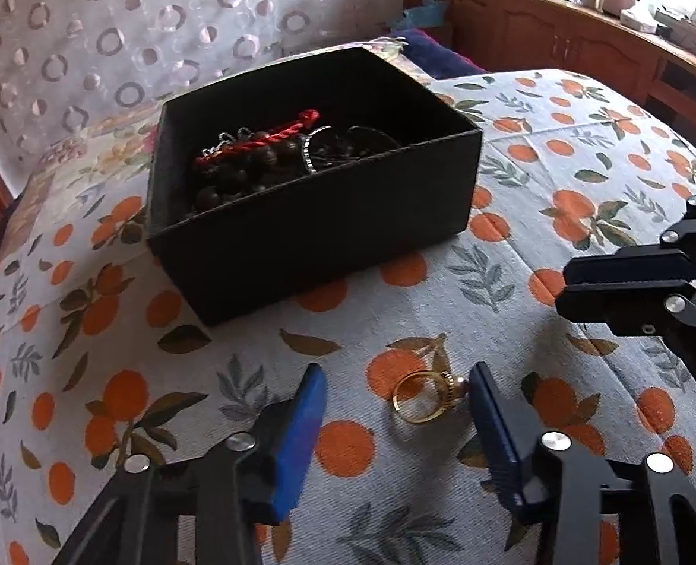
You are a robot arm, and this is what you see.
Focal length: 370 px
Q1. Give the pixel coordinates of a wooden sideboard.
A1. (551, 31)

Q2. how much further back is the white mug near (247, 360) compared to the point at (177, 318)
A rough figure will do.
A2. No white mug visible.

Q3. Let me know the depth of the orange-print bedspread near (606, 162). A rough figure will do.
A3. Approximately 20 cm.

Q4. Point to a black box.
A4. (315, 232)

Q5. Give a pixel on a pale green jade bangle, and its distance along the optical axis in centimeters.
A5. Not in view.

